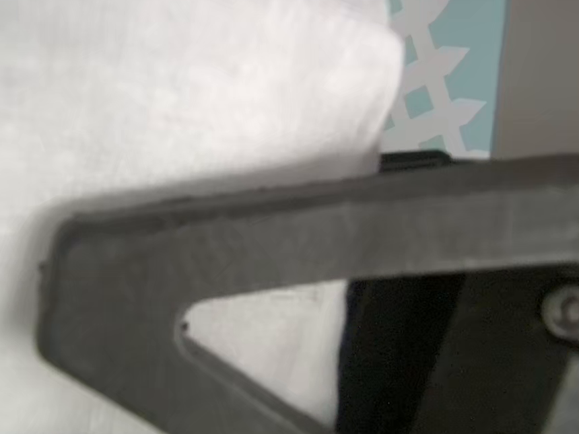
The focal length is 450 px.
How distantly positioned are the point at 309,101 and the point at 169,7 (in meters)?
0.019

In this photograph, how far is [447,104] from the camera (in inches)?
23.75

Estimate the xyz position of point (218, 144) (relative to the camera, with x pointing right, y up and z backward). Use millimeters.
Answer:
(-9, 8, -55)

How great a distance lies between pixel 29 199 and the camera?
46 millimetres

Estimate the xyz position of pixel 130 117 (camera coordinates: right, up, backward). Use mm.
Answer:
(-18, 11, -50)

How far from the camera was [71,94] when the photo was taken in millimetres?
47

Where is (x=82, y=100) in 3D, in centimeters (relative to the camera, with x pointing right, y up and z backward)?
(-2.3, 1.2, -4.8)

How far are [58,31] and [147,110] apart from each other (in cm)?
1.2

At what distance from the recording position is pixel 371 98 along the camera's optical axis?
6.1cm

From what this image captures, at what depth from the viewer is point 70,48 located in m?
0.046

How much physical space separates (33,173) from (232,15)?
2.8cm

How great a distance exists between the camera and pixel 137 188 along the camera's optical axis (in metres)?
0.052

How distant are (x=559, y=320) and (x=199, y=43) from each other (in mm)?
51

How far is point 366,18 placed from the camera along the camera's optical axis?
60 millimetres

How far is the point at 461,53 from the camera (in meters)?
0.587

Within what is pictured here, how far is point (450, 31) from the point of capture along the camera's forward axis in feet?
1.930
